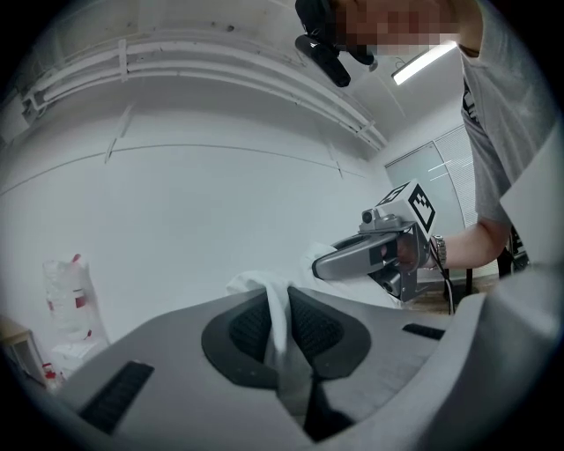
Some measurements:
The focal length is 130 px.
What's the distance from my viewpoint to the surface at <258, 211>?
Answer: 1.010 metres.
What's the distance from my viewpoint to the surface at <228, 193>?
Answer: 0.933 metres.
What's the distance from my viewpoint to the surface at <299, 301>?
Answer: 0.086 metres.
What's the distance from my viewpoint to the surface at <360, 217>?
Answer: 1.693 metres.
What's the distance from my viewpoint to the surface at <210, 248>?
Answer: 0.792 metres.
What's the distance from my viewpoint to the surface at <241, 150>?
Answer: 1.076 metres.
